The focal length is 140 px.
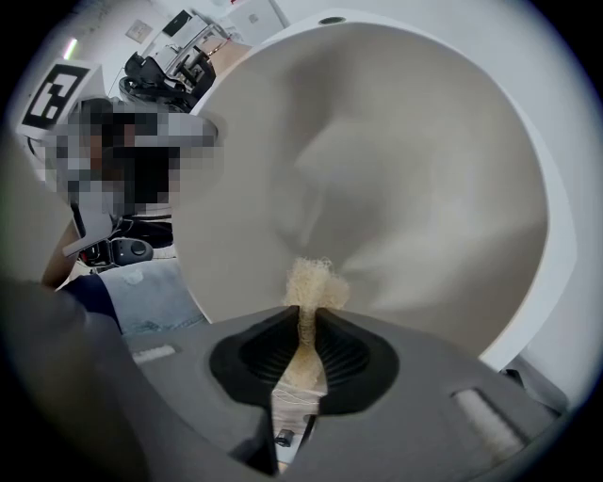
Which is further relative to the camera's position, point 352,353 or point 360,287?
point 360,287

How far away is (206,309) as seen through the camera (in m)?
0.146

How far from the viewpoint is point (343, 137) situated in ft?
0.475

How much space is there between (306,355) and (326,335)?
0.134 feet

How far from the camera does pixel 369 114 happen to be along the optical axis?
12.9 centimetres

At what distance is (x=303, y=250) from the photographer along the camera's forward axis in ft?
0.561

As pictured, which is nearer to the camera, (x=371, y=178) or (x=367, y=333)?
(x=367, y=333)

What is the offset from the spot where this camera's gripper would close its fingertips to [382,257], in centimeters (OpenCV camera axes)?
(9.5, -2.8, 3.9)

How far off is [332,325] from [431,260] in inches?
5.43

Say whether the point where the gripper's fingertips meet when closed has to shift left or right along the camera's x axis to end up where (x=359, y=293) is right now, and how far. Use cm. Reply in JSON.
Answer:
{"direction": "right", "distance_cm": 7.4}

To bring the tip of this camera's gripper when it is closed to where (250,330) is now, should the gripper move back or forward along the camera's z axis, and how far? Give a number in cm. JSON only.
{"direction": "back", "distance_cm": 4.2}

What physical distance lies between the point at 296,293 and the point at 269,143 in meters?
0.163

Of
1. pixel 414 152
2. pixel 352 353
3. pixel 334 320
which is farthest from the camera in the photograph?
pixel 414 152

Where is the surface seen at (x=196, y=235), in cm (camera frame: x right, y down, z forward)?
(-12.8, 0.1, 14.9)

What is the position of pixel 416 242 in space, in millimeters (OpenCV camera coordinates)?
(125, 9, 132)

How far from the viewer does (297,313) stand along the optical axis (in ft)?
0.326

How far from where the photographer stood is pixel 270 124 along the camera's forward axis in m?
0.140

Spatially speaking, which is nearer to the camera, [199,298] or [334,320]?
[334,320]

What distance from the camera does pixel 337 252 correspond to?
0.525ft

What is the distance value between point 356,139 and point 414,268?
16.1 centimetres

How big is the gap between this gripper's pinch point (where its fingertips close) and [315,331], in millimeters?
31

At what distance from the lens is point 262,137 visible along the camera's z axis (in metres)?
0.144

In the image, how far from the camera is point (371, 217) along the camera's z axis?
14.5 cm

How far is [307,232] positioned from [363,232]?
6.3 centimetres

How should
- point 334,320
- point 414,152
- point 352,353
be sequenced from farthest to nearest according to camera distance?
1. point 414,152
2. point 334,320
3. point 352,353

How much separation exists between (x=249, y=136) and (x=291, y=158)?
2.23 inches

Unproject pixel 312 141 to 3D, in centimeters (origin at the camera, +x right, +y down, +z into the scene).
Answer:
(1.1, -11.1, 15.2)
